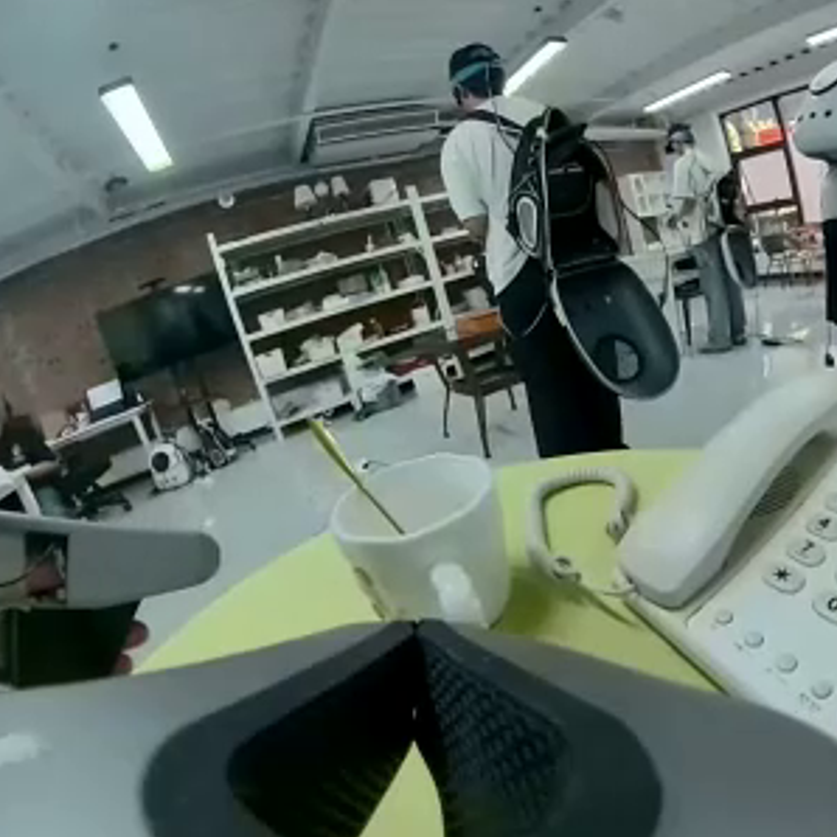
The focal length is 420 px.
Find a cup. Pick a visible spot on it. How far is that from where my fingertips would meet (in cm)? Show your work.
Where the fingertips would meet: at (393, 614), depth ≈ 10.7 cm
Cup: at (447, 568), depth ≈ 18.4 cm
Ahead = object depth − fingertip depth = 18.4 − 10.7 = 7.7 cm
Right of the fingertips ≈ 2.0 cm
Down from the fingertips ≈ 1.6 cm
Distance = √(ahead² + right² + down²) = √(7.7² + 2.0² + 1.6²) = 8.1 cm
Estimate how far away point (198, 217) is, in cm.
358.7
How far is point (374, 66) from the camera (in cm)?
273.1
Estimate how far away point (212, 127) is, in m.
2.89
